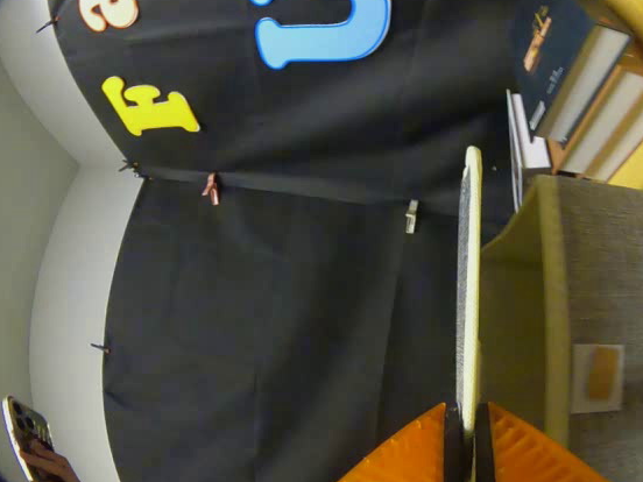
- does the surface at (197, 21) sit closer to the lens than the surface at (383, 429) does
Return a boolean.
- True
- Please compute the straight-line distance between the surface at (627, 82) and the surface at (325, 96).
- About 76.9cm
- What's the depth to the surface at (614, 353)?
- About 13.6cm
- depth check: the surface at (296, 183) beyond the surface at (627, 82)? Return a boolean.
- True
